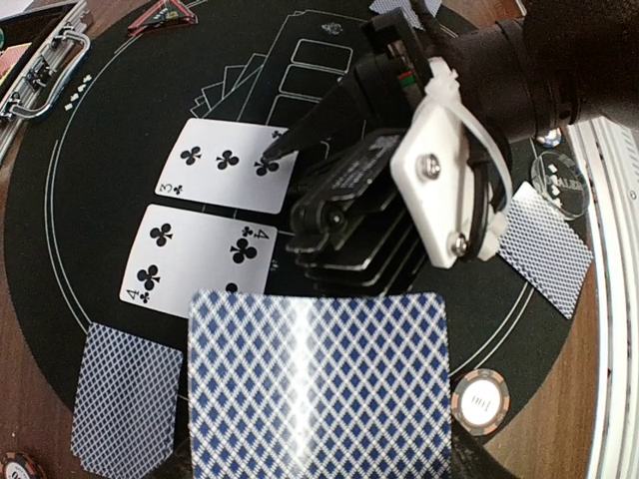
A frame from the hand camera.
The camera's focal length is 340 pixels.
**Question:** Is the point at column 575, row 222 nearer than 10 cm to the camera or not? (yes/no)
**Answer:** No.

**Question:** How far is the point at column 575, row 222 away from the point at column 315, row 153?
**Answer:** 21.1 cm or so.

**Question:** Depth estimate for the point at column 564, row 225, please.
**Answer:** Roughly 21.4 cm.

